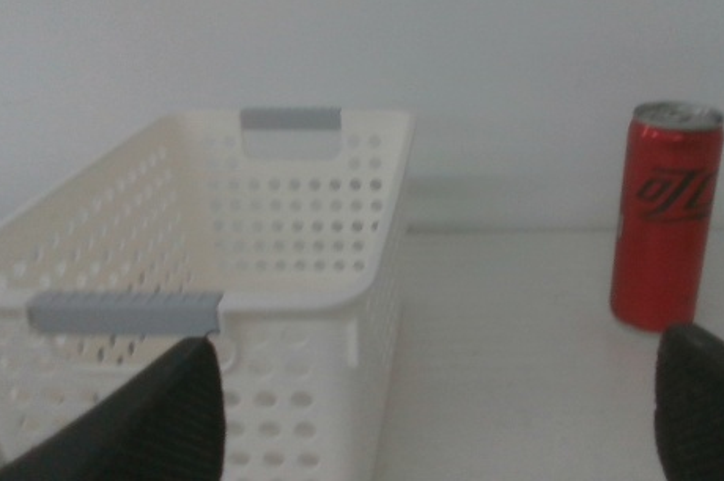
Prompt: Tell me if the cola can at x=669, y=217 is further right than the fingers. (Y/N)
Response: Y

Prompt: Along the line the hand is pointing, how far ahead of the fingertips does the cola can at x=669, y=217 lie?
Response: The along-axis distance from the fingertips to the cola can at x=669, y=217 works out to 11.9 inches.

